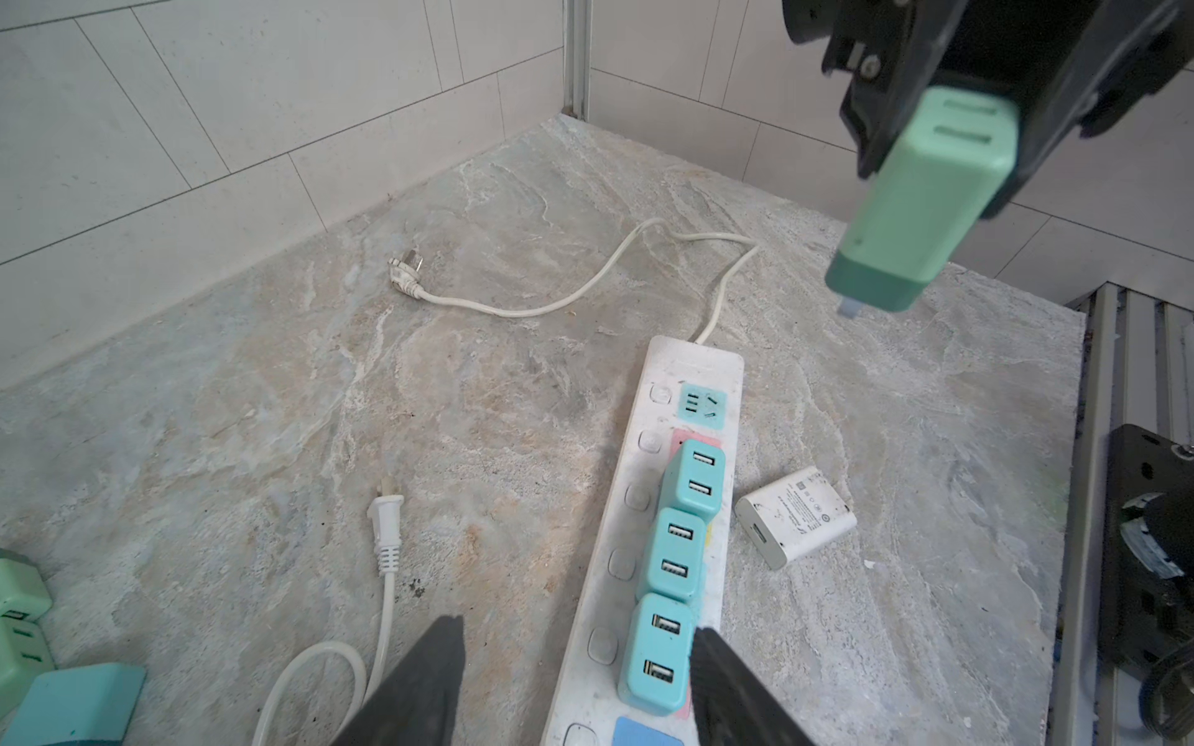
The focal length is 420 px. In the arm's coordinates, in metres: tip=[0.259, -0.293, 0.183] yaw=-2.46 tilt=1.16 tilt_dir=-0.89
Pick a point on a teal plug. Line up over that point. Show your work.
Teal plug: at (690, 490)
Going straight down, the gripper lands at: (577, 703)
Offset right in the picture ≈ 0.061 m
Offset up in the picture ≈ 0.083 m
Picture right, in the arm's axes = (cos(yaw), sin(yaw)) = (cos(-2.46), sin(-2.46)) = (-0.777, -0.630)
Picture up, in the arm's axes = (-sin(yaw), cos(yaw)) = (0.630, -0.777)
Move = offset right × picture right + offset up × picture up = 0.061 × (-0.777, -0.630) + 0.083 × (0.630, -0.777) = (0.005, -0.103) m
New position = tip + move = (0.259, -0.293) + (0.005, -0.103) = (0.264, -0.396) m
Distance to move = √(0.005² + (-0.103)²) = 0.103 m
Lined up before the move (within 0.02 m)? 0.103 ≥ 0.02, so no
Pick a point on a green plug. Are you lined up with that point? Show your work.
Green plug: at (951, 159)
Going straight down, the gripper lands at: (577, 703)
Offset right in the picture ≈ 0.088 m
Offset up in the picture ≈ 0.081 m
Picture right, in the arm's axes = (cos(yaw), sin(yaw)) = (cos(-2.46), sin(-2.46)) = (-0.777, -0.630)
Picture up, in the arm's axes = (-sin(yaw), cos(yaw)) = (0.630, -0.777)
Move = offset right × picture right + offset up × picture up = 0.088 × (-0.777, -0.630) + 0.081 × (0.630, -0.777) = (-0.017, -0.118) m
New position = tip + move = (0.259, -0.293) + (-0.017, -0.118) = (0.242, -0.411) m
Distance to move = √((-0.017)² + (-0.118)²) = 0.119 m
Lined up (within 0.02 m)? 0.119 ≥ 0.02, so no
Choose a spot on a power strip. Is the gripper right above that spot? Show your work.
Power strip: at (686, 371)
Going straight down, the gripper lands at: (577, 703)
Offset right in the picture ≈ 0.086 m
Offset up in the picture ≈ 0.201 m
Picture right, in the arm's axes = (cos(yaw), sin(yaw)) = (cos(-2.46), sin(-2.46)) = (-0.777, -0.630)
Picture up, in the arm's axes = (-sin(yaw), cos(yaw)) = (0.630, -0.777)
Move = offset right × picture right + offset up × picture up = 0.086 × (-0.777, -0.630) + 0.201 × (0.630, -0.777) = (0.060, -0.210) m
New position = tip + move = (0.259, -0.293) + (0.060, -0.210) = (0.319, -0.503) m
Distance to move = √(0.060² + (-0.210)²) = 0.218 m
Lined up (within 0.02 m)? 0.218 ≥ 0.02, so no
